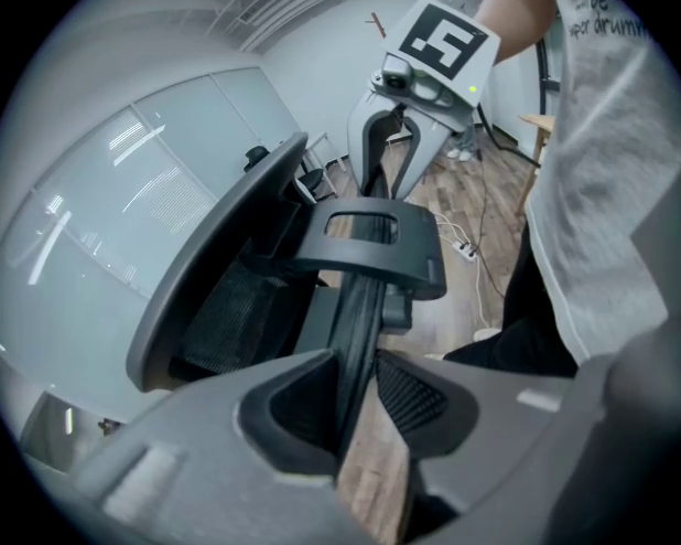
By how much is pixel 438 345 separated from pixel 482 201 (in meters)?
1.323

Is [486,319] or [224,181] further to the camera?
[224,181]

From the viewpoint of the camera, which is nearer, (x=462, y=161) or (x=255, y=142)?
(x=462, y=161)

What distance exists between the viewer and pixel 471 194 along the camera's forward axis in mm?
1244

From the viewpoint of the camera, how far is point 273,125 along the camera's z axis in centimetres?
208.7

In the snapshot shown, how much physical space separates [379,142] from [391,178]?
2.243 metres

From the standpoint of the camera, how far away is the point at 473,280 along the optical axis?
90.8 cm

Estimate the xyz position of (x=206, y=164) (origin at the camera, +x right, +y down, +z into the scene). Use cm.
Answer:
(-151.9, -120.1, 139.0)

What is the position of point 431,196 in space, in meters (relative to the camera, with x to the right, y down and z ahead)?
(0.927, -0.777, 1.481)

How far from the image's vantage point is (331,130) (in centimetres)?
254.9

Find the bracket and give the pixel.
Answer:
(371, 249)

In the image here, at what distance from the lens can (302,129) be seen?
2.604 m

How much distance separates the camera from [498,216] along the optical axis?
39.22 inches

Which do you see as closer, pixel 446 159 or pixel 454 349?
pixel 454 349

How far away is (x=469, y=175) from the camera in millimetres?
1366

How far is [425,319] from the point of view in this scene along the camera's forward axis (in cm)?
95.8

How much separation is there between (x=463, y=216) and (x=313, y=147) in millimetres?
2105

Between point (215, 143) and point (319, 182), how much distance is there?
1393 mm
